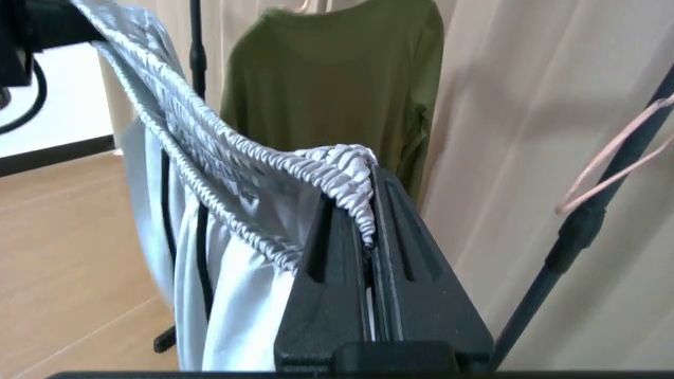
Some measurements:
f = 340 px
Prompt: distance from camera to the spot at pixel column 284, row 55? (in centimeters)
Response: Its depth is about 51.6cm.

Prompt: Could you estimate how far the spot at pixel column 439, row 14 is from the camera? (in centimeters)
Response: It's about 58.7cm away.

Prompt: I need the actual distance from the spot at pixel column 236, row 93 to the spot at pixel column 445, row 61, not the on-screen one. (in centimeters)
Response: Close to 37.6cm.

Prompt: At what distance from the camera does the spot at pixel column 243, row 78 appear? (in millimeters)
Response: Close to 508mm.

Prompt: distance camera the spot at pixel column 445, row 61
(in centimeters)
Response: The spot at pixel column 445, row 61 sits about 62.3cm away.

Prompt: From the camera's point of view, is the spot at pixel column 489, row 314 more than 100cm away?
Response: No.

